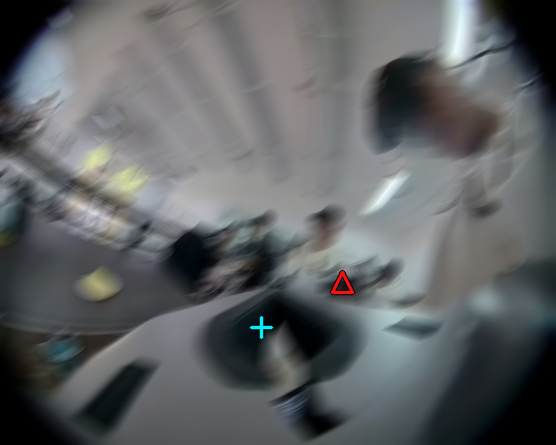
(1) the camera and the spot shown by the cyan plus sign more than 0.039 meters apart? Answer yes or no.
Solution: yes
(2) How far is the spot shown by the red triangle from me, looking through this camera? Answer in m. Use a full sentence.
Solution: The spot shown by the red triangle sits 0.220 meters from the camera.
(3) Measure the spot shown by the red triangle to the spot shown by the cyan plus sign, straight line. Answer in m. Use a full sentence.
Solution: In the real scene, the spot shown by the red triangle and the spot shown by the cyan plus sign are separated by 0.207 meters, point to point.
